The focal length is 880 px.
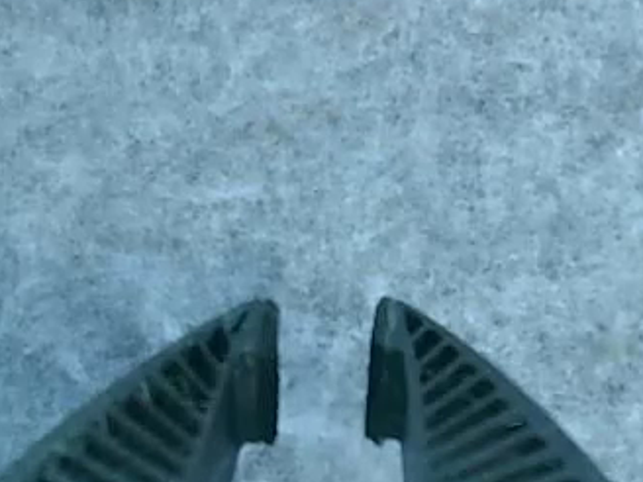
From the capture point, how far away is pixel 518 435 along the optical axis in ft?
0.333

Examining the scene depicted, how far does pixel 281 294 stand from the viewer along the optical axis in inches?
6.27

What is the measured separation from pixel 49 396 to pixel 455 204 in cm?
7.9

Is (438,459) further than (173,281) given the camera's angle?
No

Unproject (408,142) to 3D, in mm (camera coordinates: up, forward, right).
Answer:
(19, 166, 17)

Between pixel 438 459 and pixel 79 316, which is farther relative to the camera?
pixel 79 316

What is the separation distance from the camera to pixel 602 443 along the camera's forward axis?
15.6 cm

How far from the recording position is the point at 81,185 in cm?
16.2

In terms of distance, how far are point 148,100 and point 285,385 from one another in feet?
0.193

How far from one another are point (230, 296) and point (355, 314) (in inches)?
0.89

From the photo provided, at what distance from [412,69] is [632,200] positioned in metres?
0.048

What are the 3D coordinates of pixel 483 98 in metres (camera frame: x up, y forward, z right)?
(0.027, 0.168, 0.031)

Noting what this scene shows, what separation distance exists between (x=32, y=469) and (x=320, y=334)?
7.3 centimetres

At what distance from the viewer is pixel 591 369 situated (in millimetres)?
158

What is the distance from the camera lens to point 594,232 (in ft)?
0.536

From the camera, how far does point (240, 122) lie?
166 mm

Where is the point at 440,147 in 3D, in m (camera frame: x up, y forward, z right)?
(0.018, 0.166, 0.022)

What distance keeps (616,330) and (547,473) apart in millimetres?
70

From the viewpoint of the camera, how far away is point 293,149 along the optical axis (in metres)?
0.165

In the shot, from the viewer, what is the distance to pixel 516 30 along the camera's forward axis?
172mm
